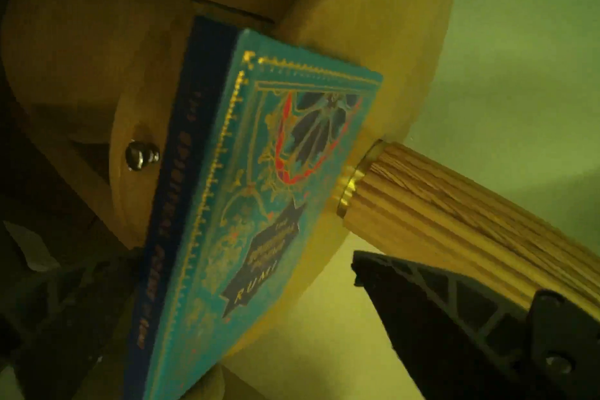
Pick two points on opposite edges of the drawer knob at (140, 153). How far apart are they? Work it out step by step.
True size ≈ 2.1 cm
Edge pixels: (125, 160), (157, 146)
Size in pixels = sqrt((157 - 125)^2 + (160 - 146)^2) = 35 px
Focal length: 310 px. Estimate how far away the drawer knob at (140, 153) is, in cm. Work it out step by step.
Depth = focal length * true size / size in pixels = 310 * 2.1 / 35 = 18.6 cm
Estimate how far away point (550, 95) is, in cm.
44.5
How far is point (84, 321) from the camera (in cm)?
7.5
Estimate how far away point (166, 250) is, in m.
0.098
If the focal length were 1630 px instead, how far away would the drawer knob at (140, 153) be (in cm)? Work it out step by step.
Depth = focal length * true size / size in pixels = 1630 * 2.1 / 35 = 97.8 cm
